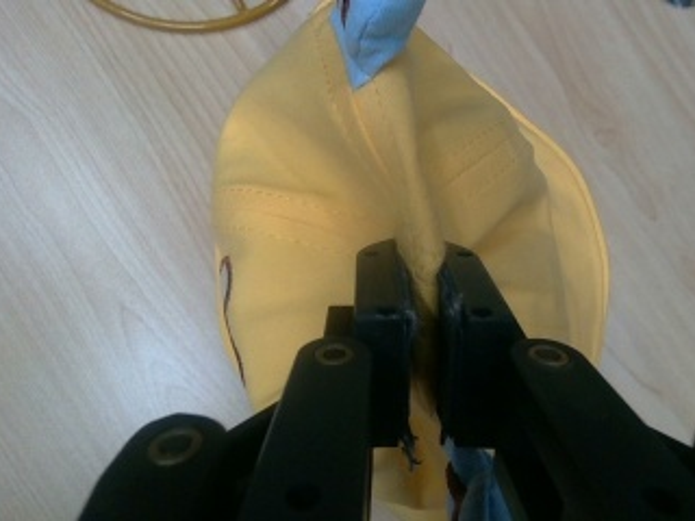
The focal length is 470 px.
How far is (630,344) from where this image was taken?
0.27 metres

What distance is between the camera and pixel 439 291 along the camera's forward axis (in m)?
0.09

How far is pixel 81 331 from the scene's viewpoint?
23.9 centimetres

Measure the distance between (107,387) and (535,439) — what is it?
23.2cm

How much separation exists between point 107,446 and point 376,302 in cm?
21.6

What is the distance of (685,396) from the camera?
271 millimetres

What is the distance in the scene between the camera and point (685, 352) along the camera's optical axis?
27.3 centimetres

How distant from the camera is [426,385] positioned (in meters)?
0.09

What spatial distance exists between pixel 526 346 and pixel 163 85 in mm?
241

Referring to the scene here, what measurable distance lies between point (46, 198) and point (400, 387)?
0.23 metres

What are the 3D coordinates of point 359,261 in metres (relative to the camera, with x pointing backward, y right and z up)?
(-0.099, 0.003, 0.000)

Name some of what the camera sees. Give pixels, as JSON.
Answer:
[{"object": "hat", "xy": [279, 207]}]

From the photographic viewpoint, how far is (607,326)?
0.27 m

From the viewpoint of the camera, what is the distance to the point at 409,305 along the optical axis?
0.274 ft

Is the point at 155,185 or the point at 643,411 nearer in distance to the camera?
the point at 155,185

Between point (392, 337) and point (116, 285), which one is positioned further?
point (116, 285)

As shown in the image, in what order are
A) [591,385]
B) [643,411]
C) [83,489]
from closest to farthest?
[591,385] → [83,489] → [643,411]

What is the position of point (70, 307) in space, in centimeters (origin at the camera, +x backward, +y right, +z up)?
(-24.0, -13.8, -2.3)
